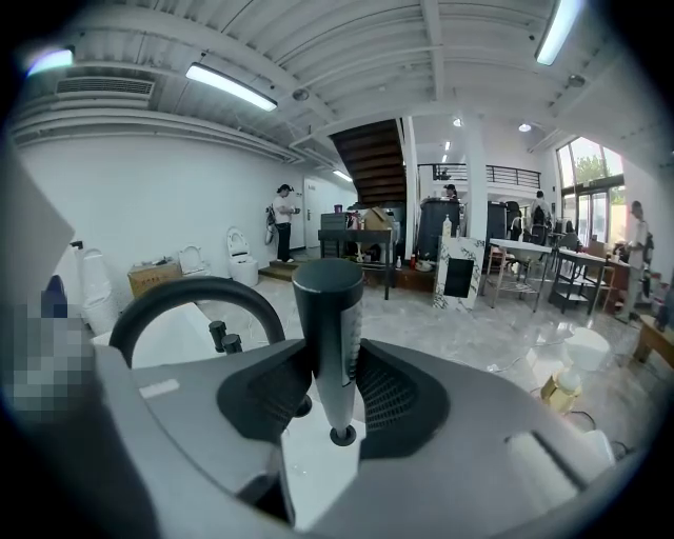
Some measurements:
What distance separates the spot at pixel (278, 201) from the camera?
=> 123.7in
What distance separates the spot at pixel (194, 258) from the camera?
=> 75.1in
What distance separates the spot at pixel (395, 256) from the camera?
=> 88.5in
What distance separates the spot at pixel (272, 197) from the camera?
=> 130.2in
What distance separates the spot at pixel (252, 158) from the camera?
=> 105.8in
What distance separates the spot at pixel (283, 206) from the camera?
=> 123.1in
